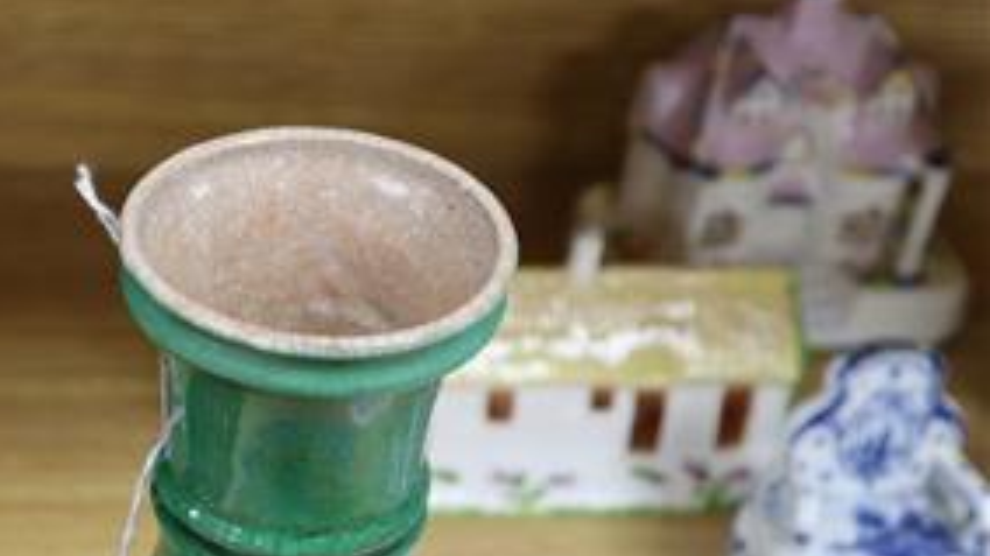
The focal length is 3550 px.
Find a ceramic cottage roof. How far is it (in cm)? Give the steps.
Position in the image: (645, 330)
Edges: (453, 379), (795, 323)
Size in pixels = √((795 - 453)² + (379 - 323)²) = 347 px
Actual size ≈ 7.2 cm
Distance from the camera = focal length · actual size / size in pixels = 3550 · 7.2 / 347 = 73.7 cm
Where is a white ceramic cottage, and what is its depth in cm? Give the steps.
Position in the image: (799, 166)
Edges: (683, 50), (956, 319)
Size in pixels = √((956 - 683)² + (319 - 50)²) = 383 px
Actual size ≈ 8.3 cm
Distance from the camera = focal length · actual size / size in pixels = 3550 · 8.3 / 383 = 76.9 cm
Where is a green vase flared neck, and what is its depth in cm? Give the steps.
Position in the image: (299, 365)
Edges: (138, 326), (467, 361)
Size in pixels = √((467 - 138)² + (361 - 326)²) = 331 px
Actual size ≈ 4.8 cm
Distance from the camera = focal length · actual size / size in pixels = 3550 · 4.8 / 331 = 51.5 cm
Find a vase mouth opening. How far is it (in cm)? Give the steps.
Position in the image: (320, 243)
Edges: (124, 225), (515, 257)
Size in pixels = √((515 - 124)² + (257 - 225)²) = 392 px
Actual size ≈ 6.2 cm
Distance from the camera = focal length · actual size / size in pixels = 3550 · 6.2 / 392 = 56.1 cm
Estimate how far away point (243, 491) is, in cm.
53.9
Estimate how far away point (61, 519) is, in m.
0.752
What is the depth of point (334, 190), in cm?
55.7
